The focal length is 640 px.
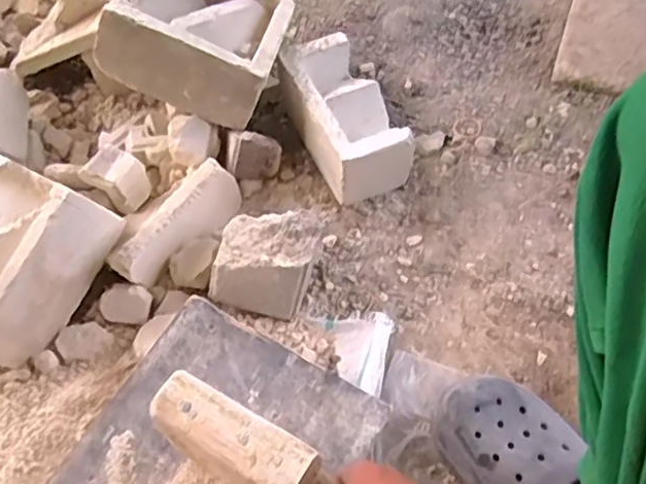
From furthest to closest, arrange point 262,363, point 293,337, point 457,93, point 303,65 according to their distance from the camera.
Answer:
point 457,93 → point 303,65 → point 293,337 → point 262,363

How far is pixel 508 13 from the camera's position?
975mm

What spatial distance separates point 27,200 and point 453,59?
606 mm

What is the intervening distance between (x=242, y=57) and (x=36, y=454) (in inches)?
19.39

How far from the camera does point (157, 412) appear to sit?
525 mm

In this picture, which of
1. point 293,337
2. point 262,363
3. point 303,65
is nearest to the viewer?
point 262,363

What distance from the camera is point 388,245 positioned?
0.794 metres

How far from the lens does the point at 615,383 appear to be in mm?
358

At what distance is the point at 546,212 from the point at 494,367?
219mm

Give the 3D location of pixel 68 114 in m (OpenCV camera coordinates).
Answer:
(-0.364, -0.182, 0.929)

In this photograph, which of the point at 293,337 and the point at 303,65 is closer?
the point at 293,337

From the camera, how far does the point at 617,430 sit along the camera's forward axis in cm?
36.3

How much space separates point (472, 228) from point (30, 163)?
589 mm

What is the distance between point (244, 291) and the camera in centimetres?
71.4

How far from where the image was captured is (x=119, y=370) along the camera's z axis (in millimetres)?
702

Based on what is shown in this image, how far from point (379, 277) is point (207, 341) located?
0.743 feet

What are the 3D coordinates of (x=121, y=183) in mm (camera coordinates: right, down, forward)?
(-246, -71, 787)

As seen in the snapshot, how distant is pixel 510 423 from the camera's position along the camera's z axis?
0.604m

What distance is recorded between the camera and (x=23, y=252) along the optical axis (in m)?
0.669

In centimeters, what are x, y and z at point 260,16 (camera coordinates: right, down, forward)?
(-8.3, -29.8, 84.6)

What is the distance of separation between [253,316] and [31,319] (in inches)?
9.23

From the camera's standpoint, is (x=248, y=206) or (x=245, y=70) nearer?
(x=245, y=70)

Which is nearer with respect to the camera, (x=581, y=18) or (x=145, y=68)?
(x=145, y=68)
